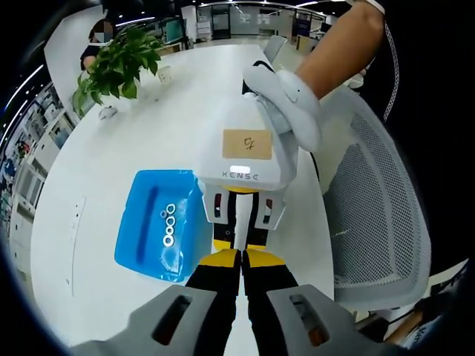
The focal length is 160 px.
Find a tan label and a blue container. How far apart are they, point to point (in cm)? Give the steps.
Tan label: at (241, 144), depth ≈ 7.9 cm
Blue container: at (142, 252), depth ≈ 20.9 cm
Difference in the image plane ≈ 22.2 cm
Depth difference = 20.9 - 7.9 = 13.0 cm
Total distance = √(difference in the image plane² + depth difference²) = √(22.2² + 13.0²) = 25.7 cm
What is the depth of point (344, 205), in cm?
26.9
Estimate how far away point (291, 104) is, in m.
0.072
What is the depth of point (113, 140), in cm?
37.6
